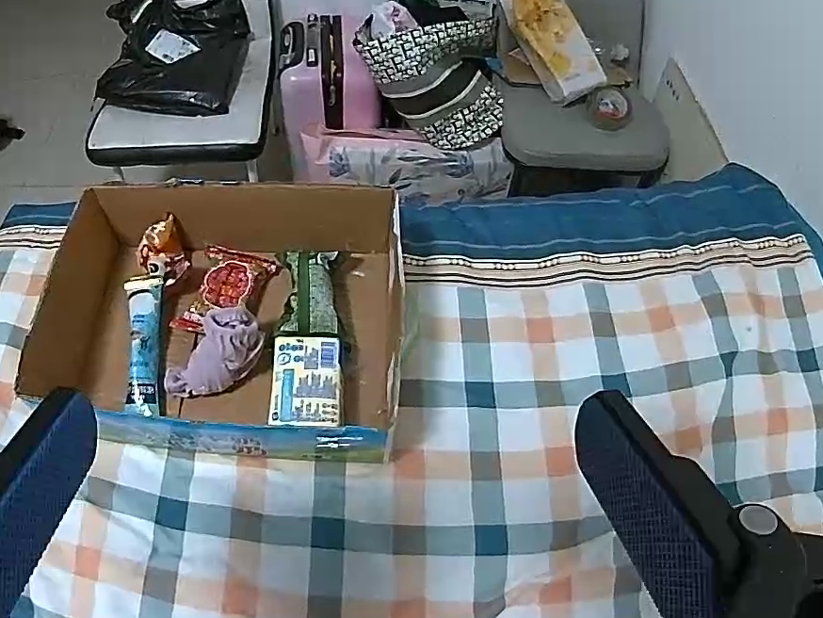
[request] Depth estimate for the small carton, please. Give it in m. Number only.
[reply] 0.501
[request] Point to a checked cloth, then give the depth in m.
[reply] x=573, y=359, 0.548m
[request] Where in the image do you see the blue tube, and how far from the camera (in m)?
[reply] x=143, y=341, 0.547m
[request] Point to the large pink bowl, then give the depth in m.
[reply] not in the image
